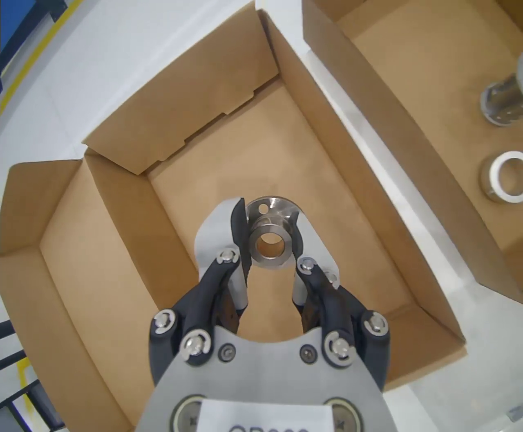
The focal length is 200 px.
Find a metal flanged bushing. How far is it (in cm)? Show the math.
Location: (269, 215)
Endpoints: (273, 196), (273, 268)
Apparent span = 268 - 196 = 72 px
Physical span ~ 4.8 cm
Distance from the camera = focal length * physical span / apparent span = 200 * 4.8 / 72 = 13.3 cm
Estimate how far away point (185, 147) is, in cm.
22.7
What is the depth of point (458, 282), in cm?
18.4
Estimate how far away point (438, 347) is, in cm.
13.7
